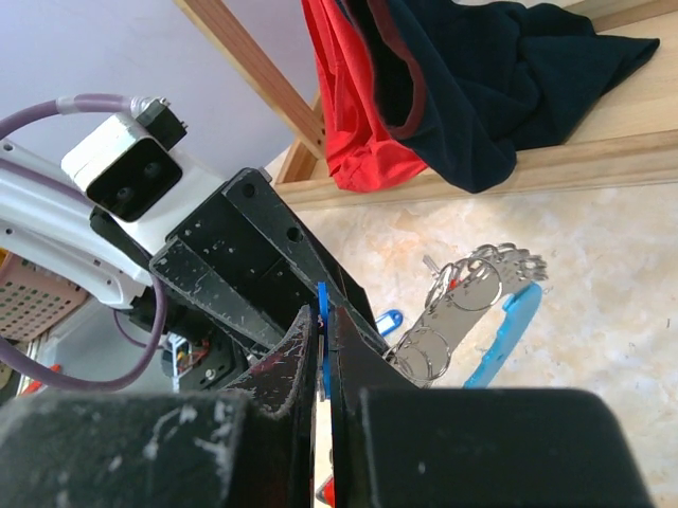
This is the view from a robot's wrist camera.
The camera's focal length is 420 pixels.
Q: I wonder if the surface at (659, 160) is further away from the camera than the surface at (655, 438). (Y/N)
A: Y
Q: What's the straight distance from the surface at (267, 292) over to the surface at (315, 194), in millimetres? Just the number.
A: 377
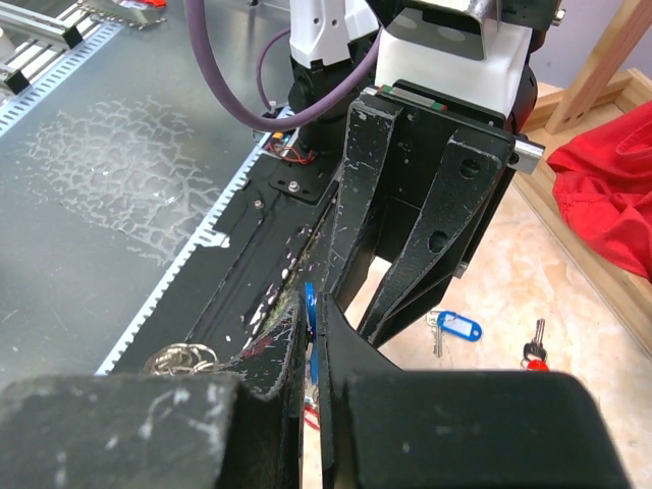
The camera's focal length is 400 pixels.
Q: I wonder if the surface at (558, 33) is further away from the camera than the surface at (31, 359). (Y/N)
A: Y
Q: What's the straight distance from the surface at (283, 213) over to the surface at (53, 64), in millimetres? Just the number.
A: 474
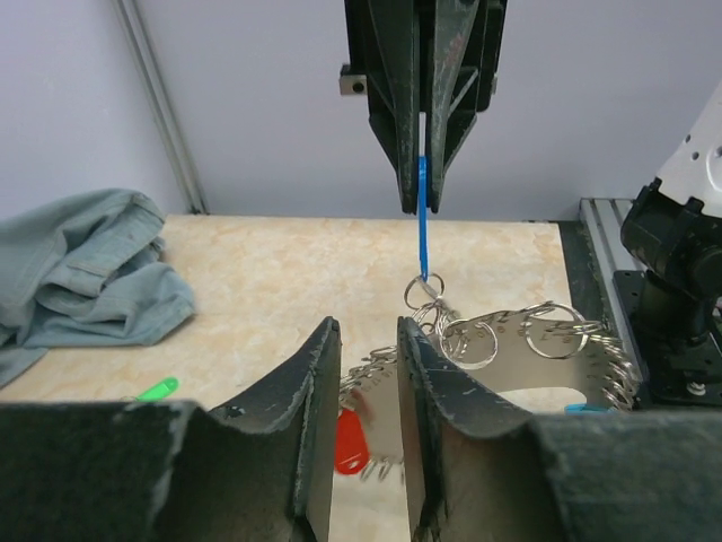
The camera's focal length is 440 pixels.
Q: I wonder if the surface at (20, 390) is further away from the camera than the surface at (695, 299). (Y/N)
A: Y
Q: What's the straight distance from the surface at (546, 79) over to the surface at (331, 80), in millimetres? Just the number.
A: 329
